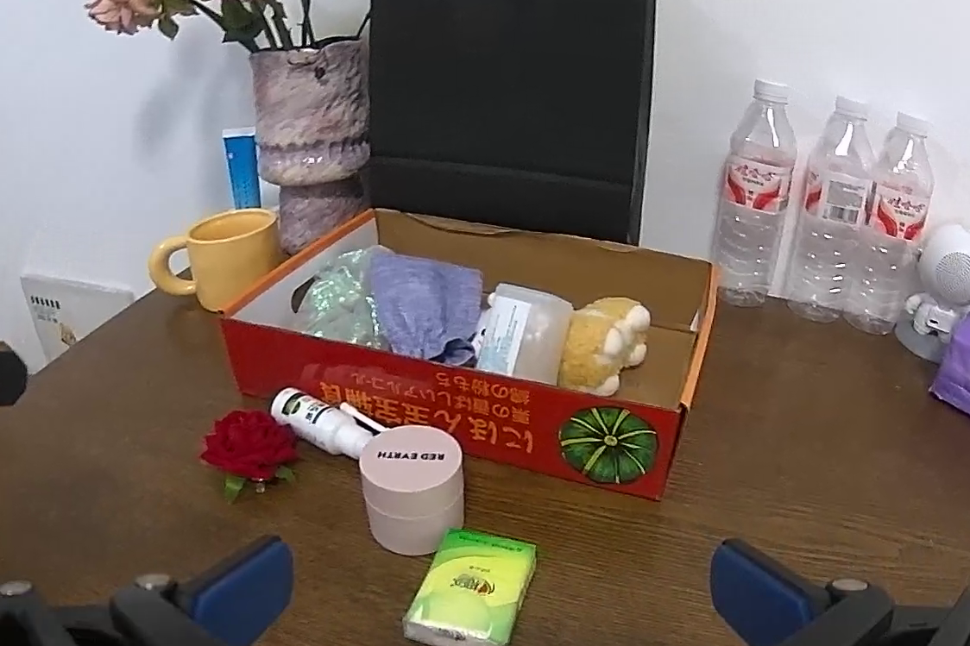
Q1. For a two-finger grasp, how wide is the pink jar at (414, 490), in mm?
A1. about 54mm

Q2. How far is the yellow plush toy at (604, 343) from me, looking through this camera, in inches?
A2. about 17.4in

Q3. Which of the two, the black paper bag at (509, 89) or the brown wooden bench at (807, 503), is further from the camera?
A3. the black paper bag

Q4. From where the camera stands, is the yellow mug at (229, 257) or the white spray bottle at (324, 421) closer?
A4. the white spray bottle

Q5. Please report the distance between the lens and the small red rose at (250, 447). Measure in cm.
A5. about 38.6cm

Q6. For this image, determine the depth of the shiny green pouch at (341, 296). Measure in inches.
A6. about 19.8in

